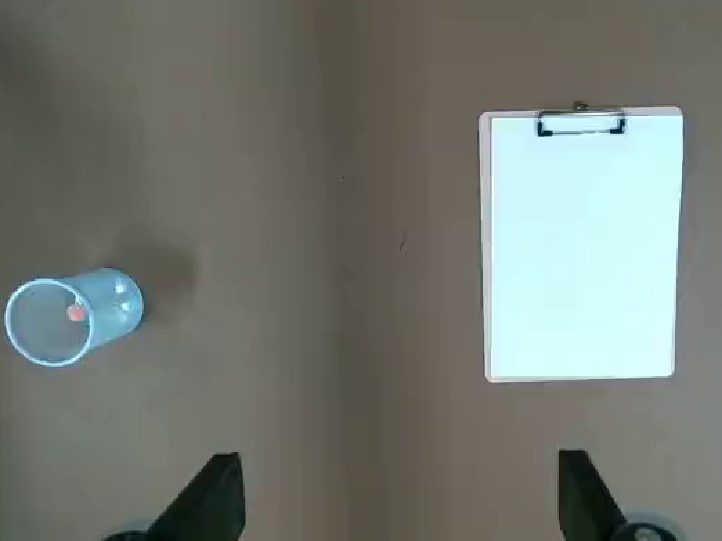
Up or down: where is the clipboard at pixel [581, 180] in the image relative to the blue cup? up
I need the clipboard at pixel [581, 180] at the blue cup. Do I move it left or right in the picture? left
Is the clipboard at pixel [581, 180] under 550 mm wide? Yes.
